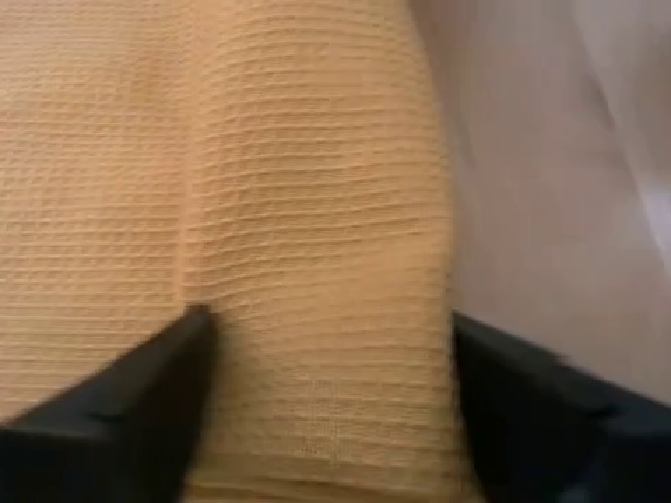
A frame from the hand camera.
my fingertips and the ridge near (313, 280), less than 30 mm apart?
Yes
